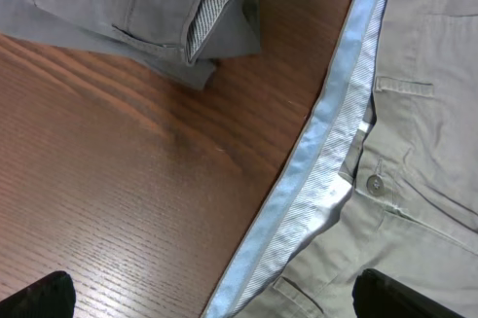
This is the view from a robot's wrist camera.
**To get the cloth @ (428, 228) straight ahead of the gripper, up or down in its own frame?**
down

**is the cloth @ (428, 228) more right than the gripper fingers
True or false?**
true

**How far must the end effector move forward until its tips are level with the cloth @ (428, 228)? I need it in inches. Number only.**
6.1

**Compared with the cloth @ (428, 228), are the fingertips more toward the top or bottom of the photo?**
bottom

